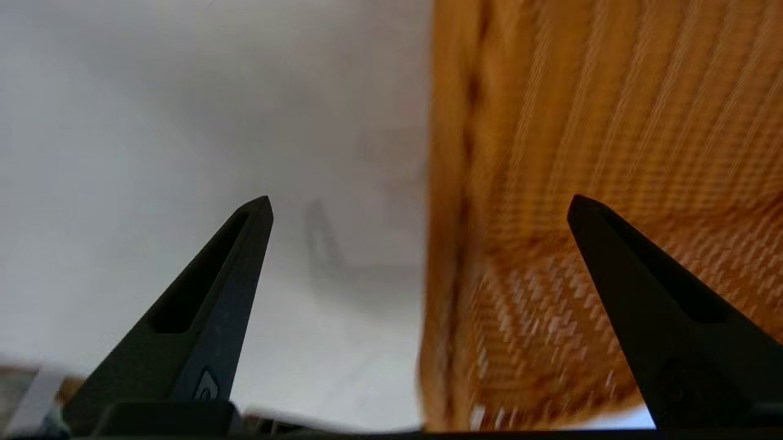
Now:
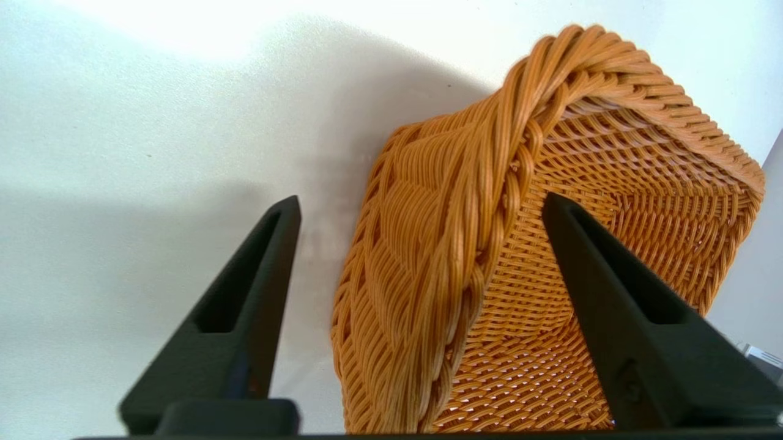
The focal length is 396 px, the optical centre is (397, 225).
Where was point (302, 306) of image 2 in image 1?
hidden
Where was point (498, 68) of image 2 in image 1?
out of view
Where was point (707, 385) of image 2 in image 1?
on the gripper
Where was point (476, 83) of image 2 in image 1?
out of view
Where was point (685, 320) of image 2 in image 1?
on the gripper
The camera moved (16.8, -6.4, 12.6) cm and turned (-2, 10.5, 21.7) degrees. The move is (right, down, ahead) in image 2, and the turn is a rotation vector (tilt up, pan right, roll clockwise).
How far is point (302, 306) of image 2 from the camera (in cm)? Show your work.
Match in image 1: hidden, so can't triangulate
Depth ≈ 17.4 cm
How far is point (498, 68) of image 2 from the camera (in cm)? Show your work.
Match in image 1: out of view, so can't triangulate
Depth ≈ 19.3 cm
